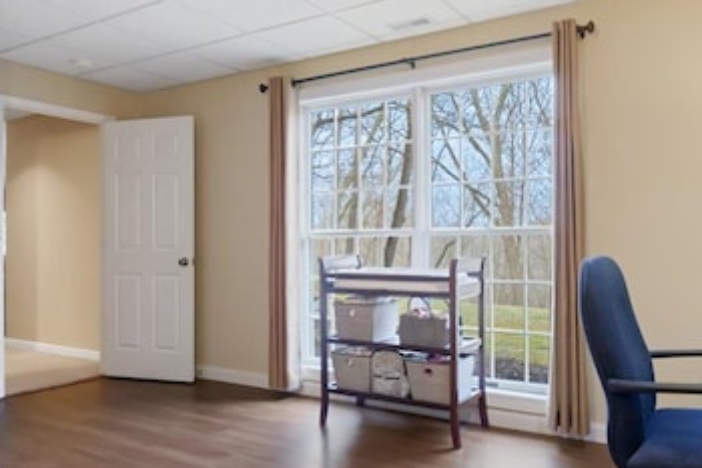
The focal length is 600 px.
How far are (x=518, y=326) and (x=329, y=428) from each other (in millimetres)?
1337

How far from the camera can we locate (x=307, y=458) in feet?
10.2

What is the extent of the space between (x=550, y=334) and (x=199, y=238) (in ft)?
9.84

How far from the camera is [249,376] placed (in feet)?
15.6

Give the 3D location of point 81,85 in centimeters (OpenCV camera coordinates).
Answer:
(-221, -121, 508)

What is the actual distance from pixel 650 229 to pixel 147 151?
387 cm

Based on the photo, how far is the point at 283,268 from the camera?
4.45 metres

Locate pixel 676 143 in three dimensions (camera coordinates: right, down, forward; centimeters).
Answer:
(172, -47, 307)

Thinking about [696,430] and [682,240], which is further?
[682,240]

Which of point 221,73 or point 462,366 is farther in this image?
point 221,73

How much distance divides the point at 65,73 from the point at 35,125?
1.60 metres

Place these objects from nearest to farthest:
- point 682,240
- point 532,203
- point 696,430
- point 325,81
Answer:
1. point 696,430
2. point 682,240
3. point 532,203
4. point 325,81

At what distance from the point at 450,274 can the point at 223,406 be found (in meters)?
1.92

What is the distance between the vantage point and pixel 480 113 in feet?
12.7

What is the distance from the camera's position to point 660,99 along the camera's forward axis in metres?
3.12

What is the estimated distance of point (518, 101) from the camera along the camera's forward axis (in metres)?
3.74

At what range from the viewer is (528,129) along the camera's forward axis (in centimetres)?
370

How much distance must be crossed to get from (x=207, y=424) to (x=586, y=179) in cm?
270

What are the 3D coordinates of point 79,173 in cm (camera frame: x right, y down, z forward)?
(-258, -57, 588)

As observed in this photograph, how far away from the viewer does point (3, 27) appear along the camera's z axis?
3903 mm

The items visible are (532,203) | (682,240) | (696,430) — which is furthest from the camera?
(532,203)

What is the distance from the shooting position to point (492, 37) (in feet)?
12.1
